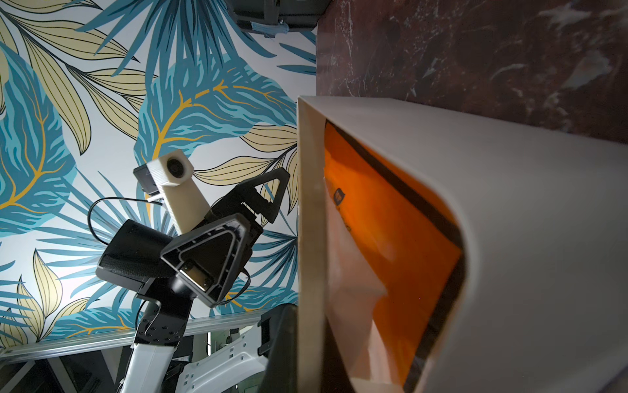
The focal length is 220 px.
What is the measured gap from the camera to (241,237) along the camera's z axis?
18.2cm

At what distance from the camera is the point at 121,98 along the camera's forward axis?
0.512 metres

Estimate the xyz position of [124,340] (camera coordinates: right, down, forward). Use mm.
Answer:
(-586, 435, 701)

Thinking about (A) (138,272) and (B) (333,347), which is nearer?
(B) (333,347)

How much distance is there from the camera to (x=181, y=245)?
0.184m

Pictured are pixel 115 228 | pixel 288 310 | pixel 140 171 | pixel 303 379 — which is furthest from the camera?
pixel 115 228

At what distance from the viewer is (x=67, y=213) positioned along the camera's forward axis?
564 mm

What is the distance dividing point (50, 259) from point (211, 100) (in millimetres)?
593

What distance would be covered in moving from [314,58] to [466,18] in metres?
0.490

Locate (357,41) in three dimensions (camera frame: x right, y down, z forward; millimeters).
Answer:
(64, -185, 288)

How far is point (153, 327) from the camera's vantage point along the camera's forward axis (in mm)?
289

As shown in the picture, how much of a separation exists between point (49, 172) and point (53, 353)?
1.760 ft

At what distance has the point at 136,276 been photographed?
0.255 m

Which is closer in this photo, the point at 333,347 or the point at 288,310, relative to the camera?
the point at 333,347

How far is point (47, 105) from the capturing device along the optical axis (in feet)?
1.605

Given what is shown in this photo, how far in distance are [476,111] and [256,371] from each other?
466mm

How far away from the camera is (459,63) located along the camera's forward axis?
144mm

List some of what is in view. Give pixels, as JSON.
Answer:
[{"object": "orange pack", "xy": [391, 221]}]
